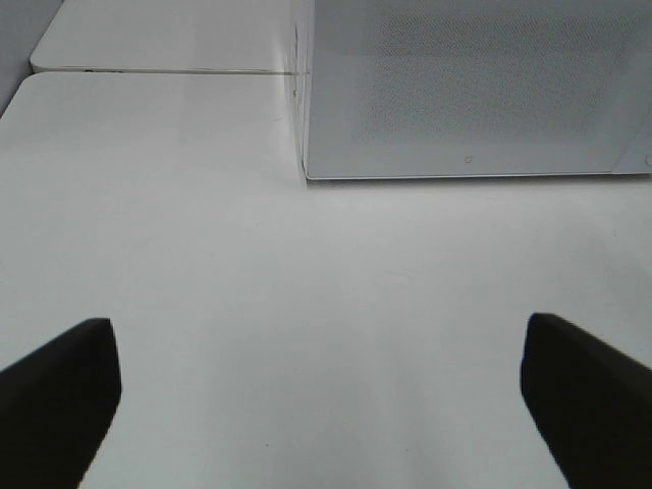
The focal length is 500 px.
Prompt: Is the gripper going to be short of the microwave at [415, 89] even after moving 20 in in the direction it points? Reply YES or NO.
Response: NO.

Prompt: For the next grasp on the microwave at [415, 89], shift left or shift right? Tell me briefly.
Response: To bring the tool in line with the microwave at [415, 89], nudge it right.

